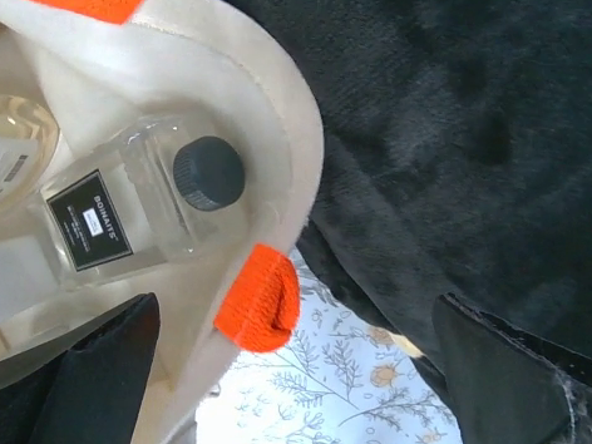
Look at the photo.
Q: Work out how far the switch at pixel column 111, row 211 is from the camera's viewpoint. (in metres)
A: I can't spot any switch.
